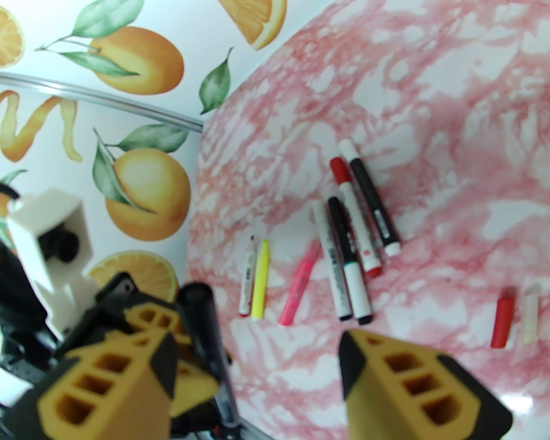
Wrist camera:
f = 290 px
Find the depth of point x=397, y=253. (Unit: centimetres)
24.2 centimetres

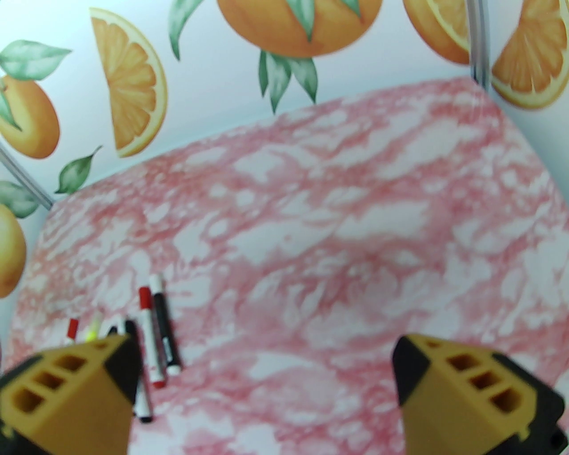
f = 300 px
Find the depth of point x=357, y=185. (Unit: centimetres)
36.0 centimetres

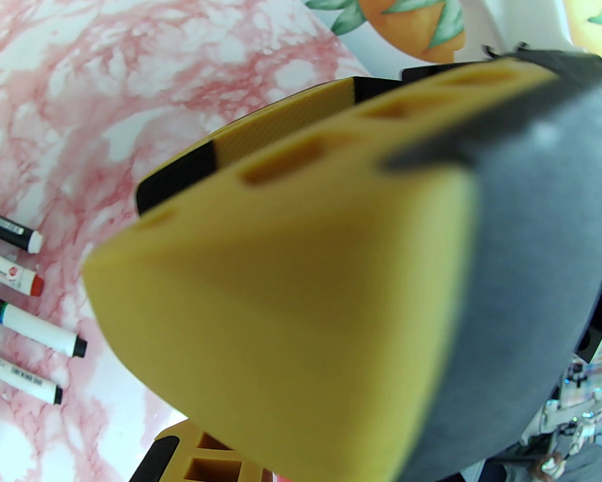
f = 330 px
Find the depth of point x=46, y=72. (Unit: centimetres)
17.6 centimetres

